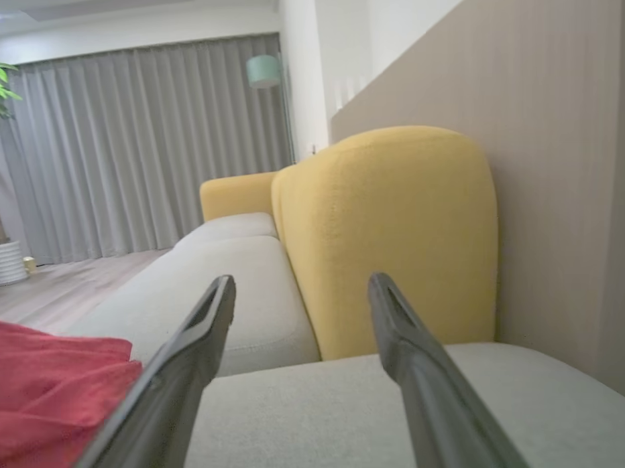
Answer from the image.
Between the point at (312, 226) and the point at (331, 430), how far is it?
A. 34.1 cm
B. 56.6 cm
A
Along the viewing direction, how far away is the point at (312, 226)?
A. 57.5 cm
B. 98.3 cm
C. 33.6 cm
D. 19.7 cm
A
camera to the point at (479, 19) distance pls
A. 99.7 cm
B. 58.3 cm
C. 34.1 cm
B
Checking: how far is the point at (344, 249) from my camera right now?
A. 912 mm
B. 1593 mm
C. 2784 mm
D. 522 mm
D
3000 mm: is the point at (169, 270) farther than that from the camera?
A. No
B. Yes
A
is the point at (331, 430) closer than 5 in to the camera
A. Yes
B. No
B
